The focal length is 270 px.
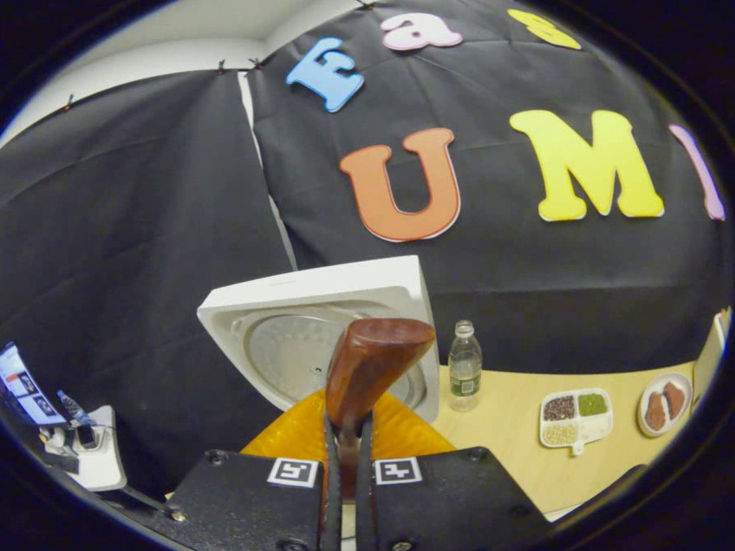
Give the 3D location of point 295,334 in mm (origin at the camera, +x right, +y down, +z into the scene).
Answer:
(-64, 60, 220)

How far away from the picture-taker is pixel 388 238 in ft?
2.17

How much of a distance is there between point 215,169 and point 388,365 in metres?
0.87

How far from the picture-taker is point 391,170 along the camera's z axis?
60.8 centimetres

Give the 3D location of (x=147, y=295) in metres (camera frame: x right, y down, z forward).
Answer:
(-0.810, 0.075, 0.713)

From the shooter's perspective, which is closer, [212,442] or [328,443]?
[328,443]

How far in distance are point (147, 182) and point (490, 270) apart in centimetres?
120.8

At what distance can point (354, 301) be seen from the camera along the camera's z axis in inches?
7.04

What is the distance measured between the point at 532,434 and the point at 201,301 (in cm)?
107.3

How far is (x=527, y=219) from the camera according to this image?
1.614ft

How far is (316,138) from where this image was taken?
0.64 m

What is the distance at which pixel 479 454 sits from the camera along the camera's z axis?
0.203 feet

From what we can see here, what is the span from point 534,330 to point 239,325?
619 millimetres

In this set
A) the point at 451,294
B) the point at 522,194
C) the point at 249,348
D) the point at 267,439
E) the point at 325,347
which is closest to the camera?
the point at 267,439

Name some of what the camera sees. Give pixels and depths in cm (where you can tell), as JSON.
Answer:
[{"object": "light wooden table", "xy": [513, 451], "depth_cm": 29.8}, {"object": "divided tray", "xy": [574, 419]}, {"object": "plate", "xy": [663, 405]}, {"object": "wooden spoon", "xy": [367, 369], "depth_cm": 8.1}, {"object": "water bottle", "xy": [465, 368]}]

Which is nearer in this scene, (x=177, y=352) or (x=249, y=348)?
(x=249, y=348)

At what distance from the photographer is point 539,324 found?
520 mm

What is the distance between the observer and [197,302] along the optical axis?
2.702 ft
